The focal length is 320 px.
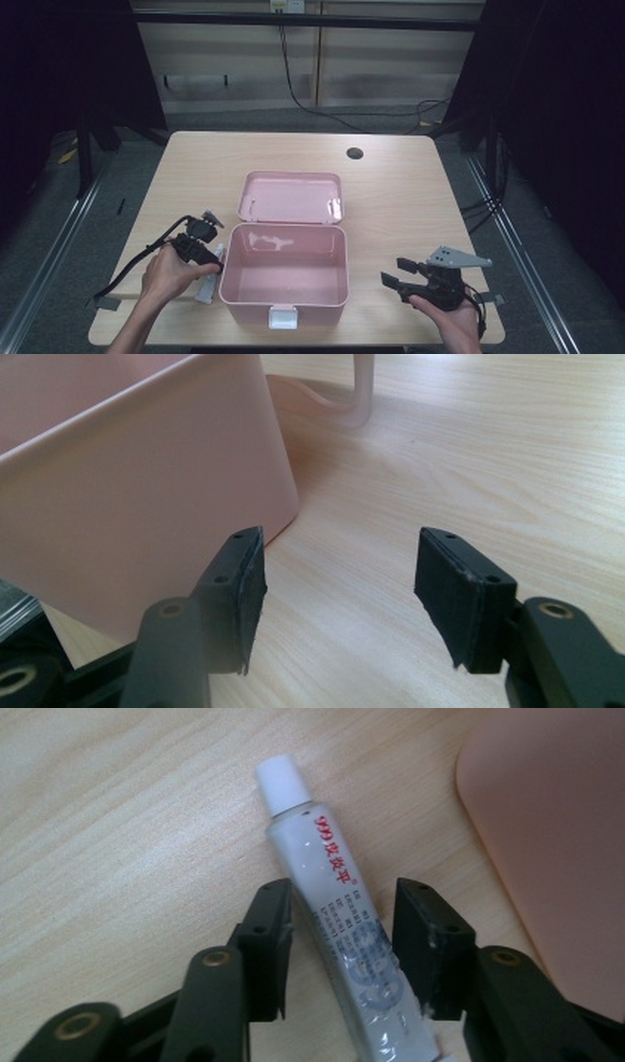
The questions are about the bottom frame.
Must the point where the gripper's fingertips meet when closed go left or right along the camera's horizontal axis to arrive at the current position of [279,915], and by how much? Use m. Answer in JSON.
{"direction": "left", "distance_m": 0.018}

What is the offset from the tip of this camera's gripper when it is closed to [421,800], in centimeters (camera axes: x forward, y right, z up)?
(0.3, 3.0, 3.9)

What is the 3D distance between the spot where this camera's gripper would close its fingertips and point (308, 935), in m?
0.016

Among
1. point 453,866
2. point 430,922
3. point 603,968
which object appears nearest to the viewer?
point 430,922

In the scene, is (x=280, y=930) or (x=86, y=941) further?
(x=86, y=941)

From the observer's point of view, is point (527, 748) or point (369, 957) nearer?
point (527, 748)

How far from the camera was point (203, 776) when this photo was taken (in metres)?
0.109

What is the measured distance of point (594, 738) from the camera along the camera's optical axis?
6.5cm

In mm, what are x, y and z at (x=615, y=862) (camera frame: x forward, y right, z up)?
(73, 70, 5)

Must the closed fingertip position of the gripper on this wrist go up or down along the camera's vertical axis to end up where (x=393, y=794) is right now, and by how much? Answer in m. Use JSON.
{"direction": "up", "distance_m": 0.040}

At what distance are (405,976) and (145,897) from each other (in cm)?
9.0

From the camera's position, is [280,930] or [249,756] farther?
[249,756]

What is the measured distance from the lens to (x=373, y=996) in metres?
0.103

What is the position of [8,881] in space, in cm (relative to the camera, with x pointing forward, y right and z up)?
(10.6, -10.2, 0.1)

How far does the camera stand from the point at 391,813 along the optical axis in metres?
0.116

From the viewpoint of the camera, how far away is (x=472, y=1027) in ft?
0.223

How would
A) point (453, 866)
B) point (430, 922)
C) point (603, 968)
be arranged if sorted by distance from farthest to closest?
point (453, 866)
point (603, 968)
point (430, 922)

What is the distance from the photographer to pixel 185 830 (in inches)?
4.32

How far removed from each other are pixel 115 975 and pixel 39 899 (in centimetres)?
3.6

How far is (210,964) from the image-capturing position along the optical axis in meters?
0.066

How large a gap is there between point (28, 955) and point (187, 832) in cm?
6.9

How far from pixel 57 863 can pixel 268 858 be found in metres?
0.071

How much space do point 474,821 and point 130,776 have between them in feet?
0.395

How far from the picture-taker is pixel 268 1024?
12.0 centimetres

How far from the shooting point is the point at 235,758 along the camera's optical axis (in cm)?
10.9

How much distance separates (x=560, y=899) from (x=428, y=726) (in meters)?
0.072

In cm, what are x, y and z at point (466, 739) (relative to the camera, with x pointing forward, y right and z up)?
(11.4, 5.5, 5.2)
